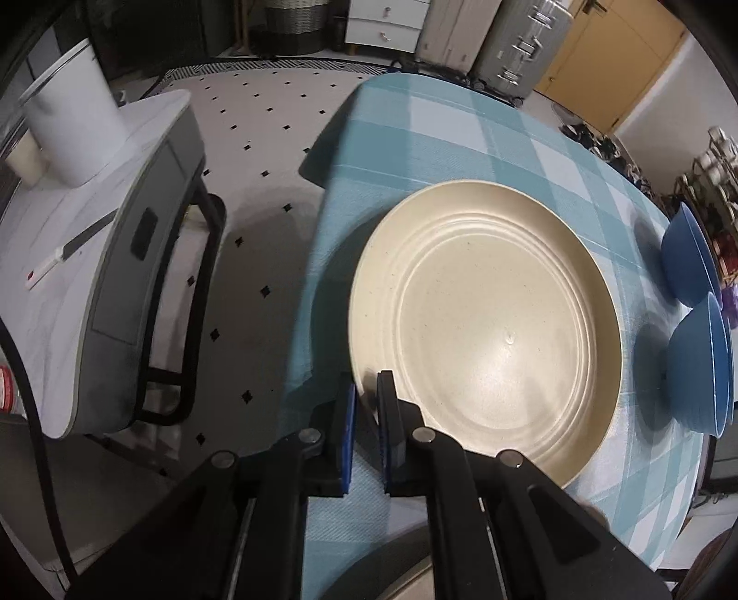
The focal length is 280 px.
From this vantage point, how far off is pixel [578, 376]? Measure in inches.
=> Around 6.2 inches.
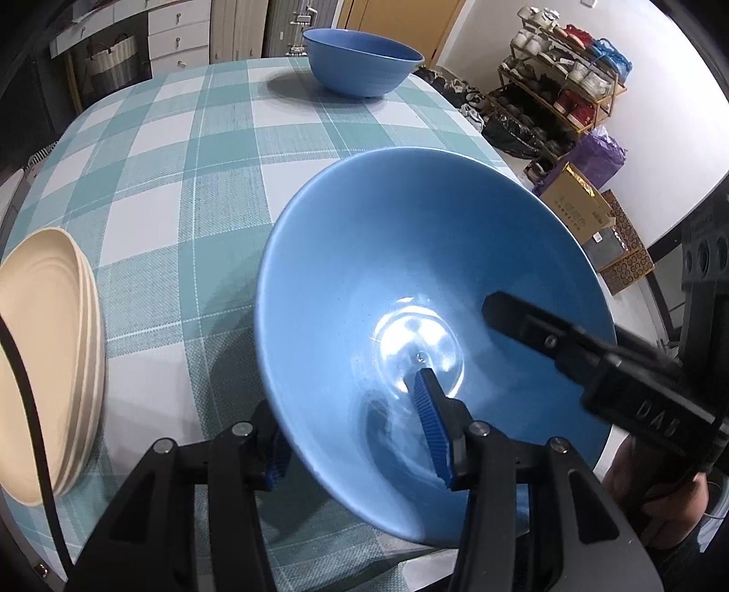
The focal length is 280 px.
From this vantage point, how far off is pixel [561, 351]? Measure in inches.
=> Around 3.7 inches.
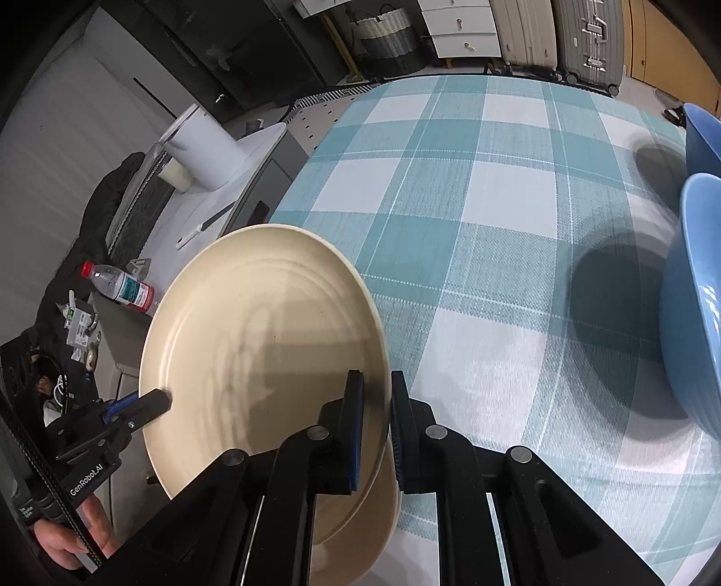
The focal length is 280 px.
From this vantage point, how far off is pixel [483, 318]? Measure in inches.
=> Around 6.6 inches.
